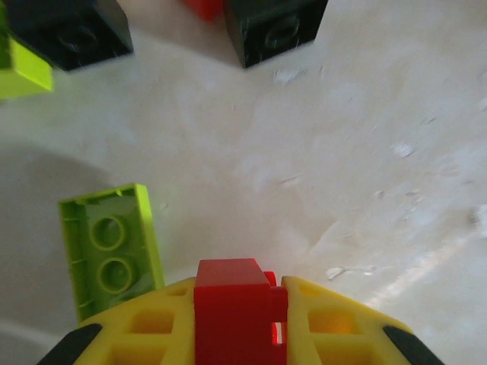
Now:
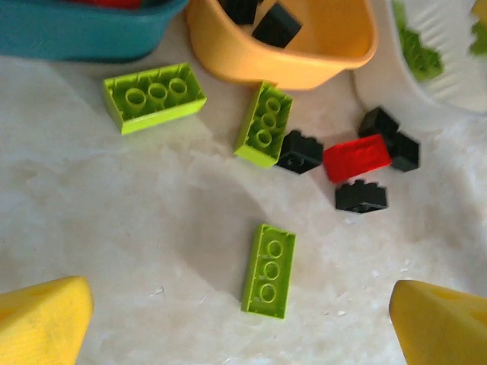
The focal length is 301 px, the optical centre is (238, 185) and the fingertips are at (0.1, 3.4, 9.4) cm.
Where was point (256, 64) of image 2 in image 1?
out of view
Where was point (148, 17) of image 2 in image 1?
out of view
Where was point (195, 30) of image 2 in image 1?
out of view
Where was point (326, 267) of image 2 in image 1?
[264, 198]
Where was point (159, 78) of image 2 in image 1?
out of view
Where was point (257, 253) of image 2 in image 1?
[71, 260]
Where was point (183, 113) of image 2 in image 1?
out of view
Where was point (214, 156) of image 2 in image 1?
out of view
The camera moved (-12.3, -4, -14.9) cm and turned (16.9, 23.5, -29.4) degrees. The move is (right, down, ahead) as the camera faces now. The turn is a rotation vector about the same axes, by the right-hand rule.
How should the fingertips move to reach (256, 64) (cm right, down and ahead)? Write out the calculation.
In image 1: out of view, so can't triangulate
Estimated depth ≈ 21.9 cm
Right of the camera = (x - centre x) · depth / focal length = (256 - 238) · 21.9 / 301 = 1.3 cm
Down from the camera = (y - centre y) · depth / focal length = (64 - 185) · 21.9 / 301 = -8.8 cm
From the fingertips = (right, down, depth) - fingertips = (1.3, -8.8, 21.9) - (0.1, 3.4, 9.4) = (1.2, -12.2, 12.5) cm
Would closing now pinch that exact spot? no
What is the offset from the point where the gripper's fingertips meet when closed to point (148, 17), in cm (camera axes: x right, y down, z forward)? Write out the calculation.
In image 1: out of view, so can't triangulate
Estimated depth ≈ 16.7 cm
Right of the camera = (x - centre x) · depth / focal length = (148 - 238) · 16.7 / 301 = -5.0 cm
Down from the camera = (y - centre y) · depth / focal length = (17 - 185) · 16.7 / 301 = -9.3 cm
From the fingertips = (right, down, depth) - fingertips = (-5.0, -9.3, 16.7) - (0.1, 3.4, 9.4) = (-5.1, -12.7, 7.3) cm
Would closing now pinch that exact spot? no
